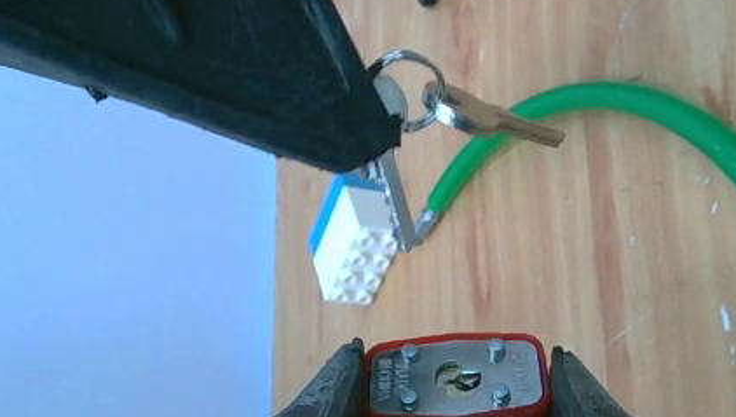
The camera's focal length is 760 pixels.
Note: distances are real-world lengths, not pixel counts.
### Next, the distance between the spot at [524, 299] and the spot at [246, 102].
24.4 centimetres.

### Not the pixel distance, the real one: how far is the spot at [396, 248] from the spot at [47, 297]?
32.9 centimetres.

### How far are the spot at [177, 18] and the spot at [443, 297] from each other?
30.8 centimetres.

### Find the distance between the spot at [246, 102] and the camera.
12.3 centimetres.

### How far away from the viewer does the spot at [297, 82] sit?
12.5 centimetres.

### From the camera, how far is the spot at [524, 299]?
34.2 centimetres.

